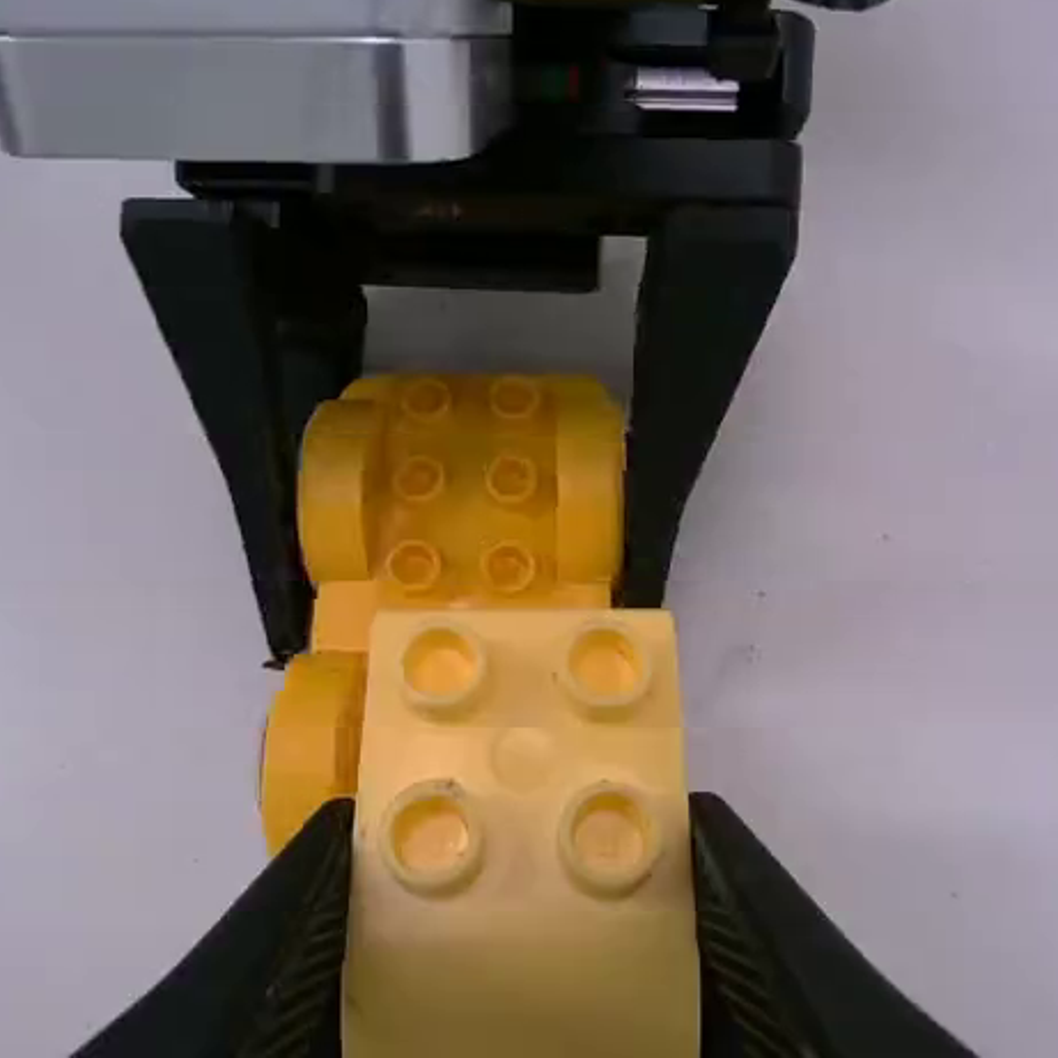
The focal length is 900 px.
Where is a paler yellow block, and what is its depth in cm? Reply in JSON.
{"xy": [519, 887], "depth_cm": 8.3}
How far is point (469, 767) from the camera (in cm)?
8.9
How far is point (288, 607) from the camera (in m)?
0.158
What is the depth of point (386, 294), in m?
0.211
